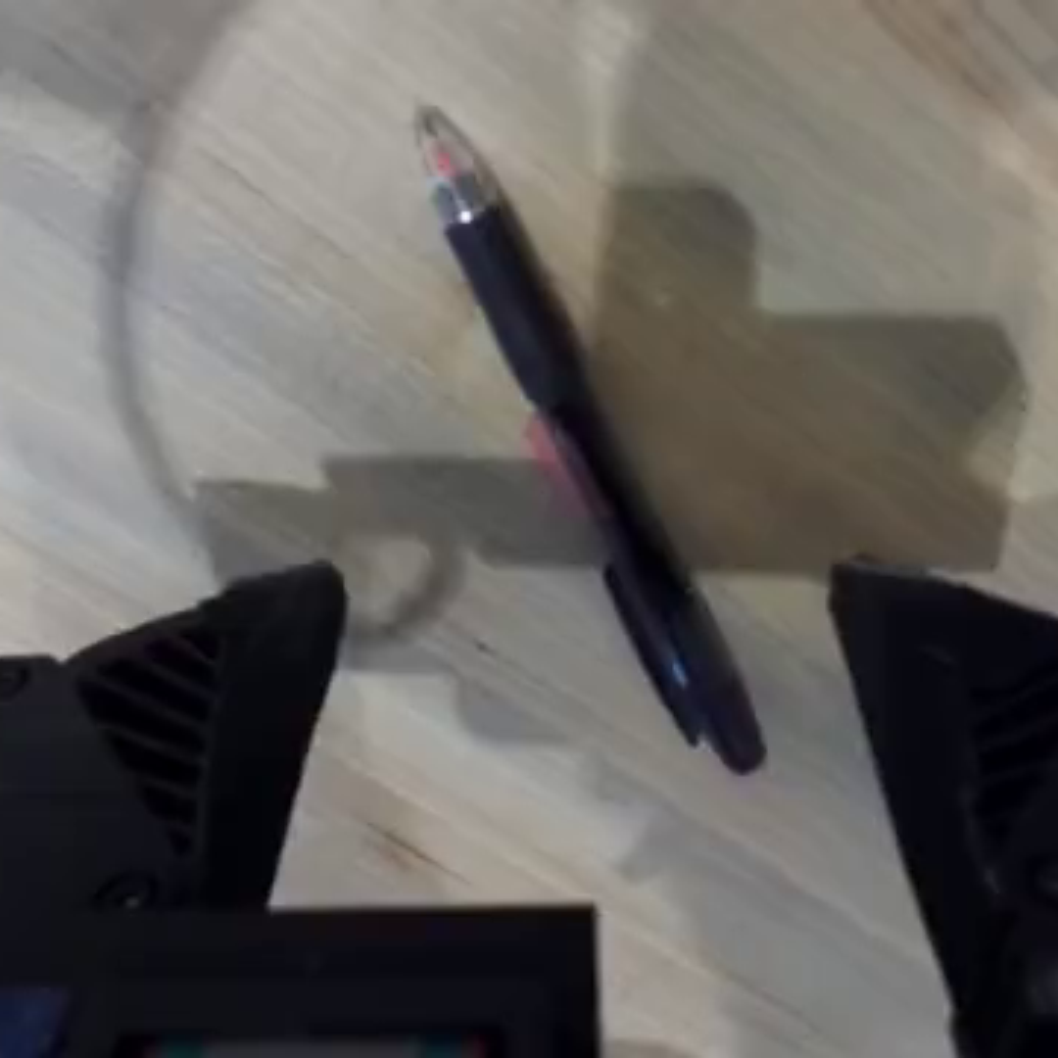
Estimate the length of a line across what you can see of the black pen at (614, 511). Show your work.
Real size ≈ 14.3 cm
Edge pixels: (421, 110), (740, 772)
Size in pixels = √((740 - 421)² + (772 - 110)²) = 735 px
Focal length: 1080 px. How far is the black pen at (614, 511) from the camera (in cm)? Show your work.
Depth = focal length × real size / size in pixels = 1080 × 14.3 / 735 = 21.0 cm
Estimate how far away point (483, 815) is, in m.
0.252
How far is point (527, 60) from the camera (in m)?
0.169
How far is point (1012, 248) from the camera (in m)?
0.178
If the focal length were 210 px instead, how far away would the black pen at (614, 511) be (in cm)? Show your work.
Depth = focal length × real size / size in pixels = 210 × 14.3 / 735 = 4.1 cm
